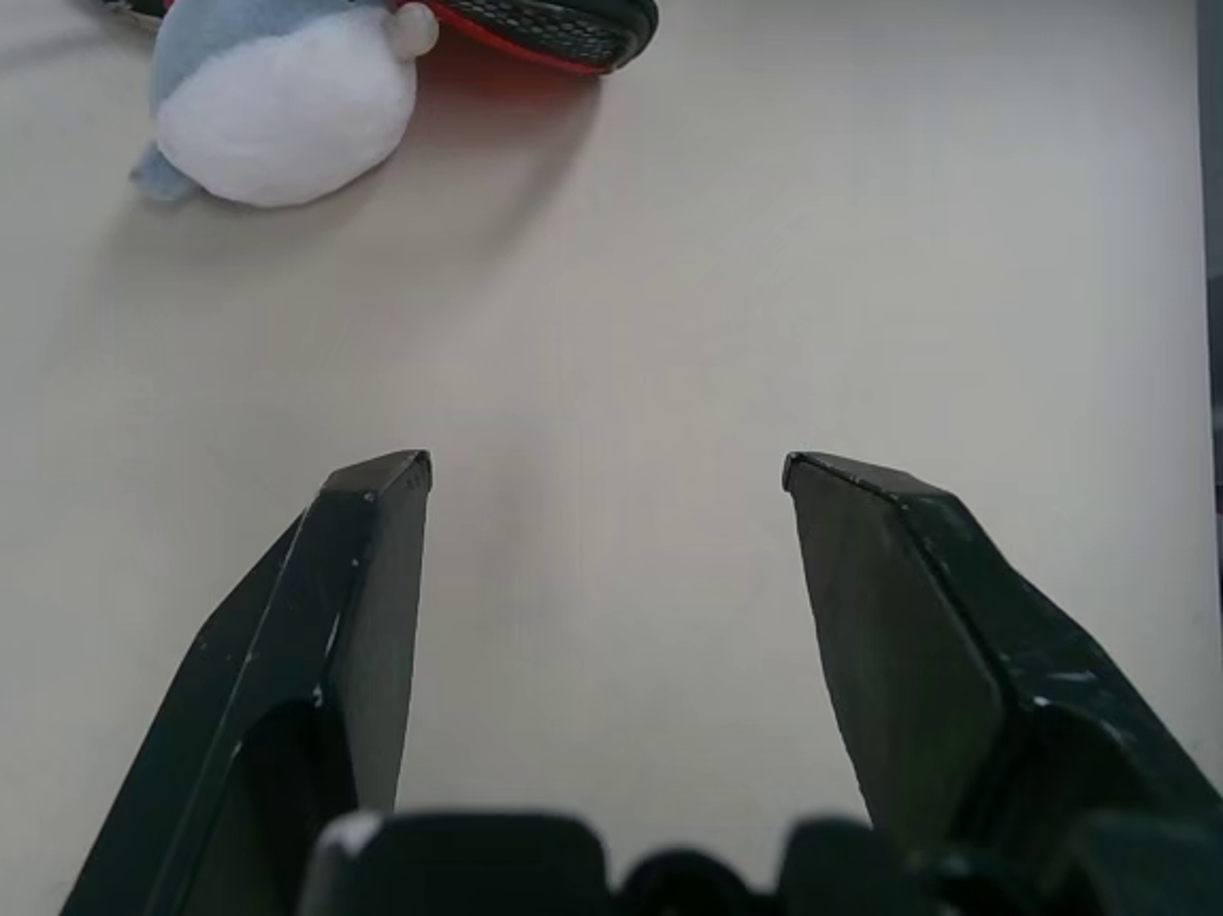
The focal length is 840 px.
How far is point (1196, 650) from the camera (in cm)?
18.0
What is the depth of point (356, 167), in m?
0.242
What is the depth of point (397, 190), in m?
0.255
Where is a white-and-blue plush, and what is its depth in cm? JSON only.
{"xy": [282, 62], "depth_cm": 21.9}
